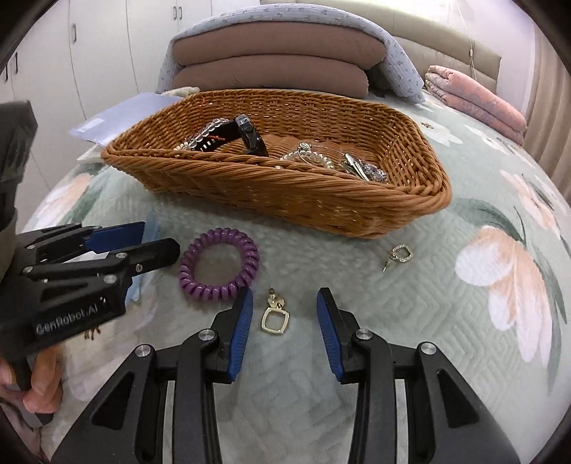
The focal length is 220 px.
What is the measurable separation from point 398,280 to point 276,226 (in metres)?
0.097

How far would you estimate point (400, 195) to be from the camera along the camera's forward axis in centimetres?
9.2

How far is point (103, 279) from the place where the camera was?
0.238ft

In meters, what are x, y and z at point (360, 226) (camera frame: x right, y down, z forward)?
(0.048, -0.007, 0.133)

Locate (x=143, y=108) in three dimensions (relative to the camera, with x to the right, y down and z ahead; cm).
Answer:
(-31.1, -28.6, 34.7)

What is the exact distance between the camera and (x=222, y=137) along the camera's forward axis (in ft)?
0.604

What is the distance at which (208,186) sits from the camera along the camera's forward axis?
14.8 centimetres

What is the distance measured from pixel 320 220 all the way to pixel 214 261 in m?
0.077

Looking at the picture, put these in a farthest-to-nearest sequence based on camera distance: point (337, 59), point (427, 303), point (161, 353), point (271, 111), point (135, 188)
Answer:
point (337, 59) → point (271, 111) → point (135, 188) → point (427, 303) → point (161, 353)

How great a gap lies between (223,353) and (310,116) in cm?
25.2

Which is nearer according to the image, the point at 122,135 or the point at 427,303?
the point at 427,303

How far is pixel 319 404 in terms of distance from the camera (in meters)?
0.086

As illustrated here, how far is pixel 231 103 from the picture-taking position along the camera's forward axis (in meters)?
0.247

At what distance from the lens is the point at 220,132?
0.586 feet

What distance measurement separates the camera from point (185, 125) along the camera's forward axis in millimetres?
240

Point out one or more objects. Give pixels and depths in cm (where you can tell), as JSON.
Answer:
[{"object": "gold square earring", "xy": [273, 315], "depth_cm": 12.0}, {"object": "purple coil hair tie", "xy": [219, 264]}, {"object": "brown wicker basket", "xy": [321, 203]}, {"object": "pink quilt", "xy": [474, 96]}]

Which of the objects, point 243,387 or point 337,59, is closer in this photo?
point 243,387

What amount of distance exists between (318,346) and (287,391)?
0.030m
